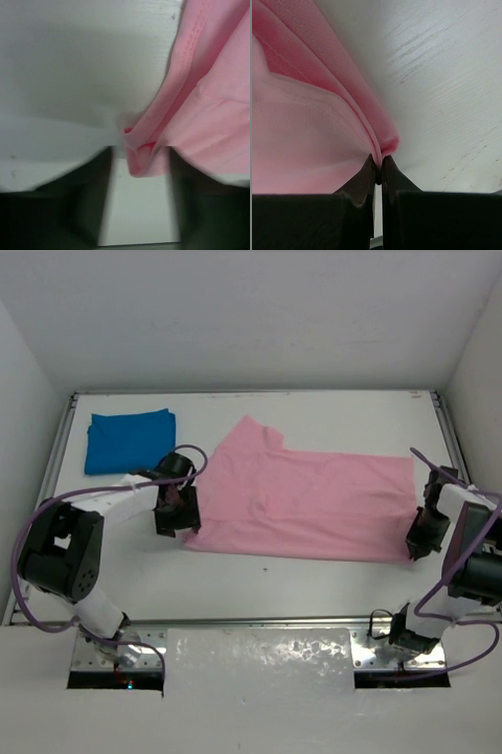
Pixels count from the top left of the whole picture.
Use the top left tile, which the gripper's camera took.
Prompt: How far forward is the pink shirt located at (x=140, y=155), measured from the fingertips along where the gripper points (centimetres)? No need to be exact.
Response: around 1 cm

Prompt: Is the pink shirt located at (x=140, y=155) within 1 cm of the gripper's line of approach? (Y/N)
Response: N

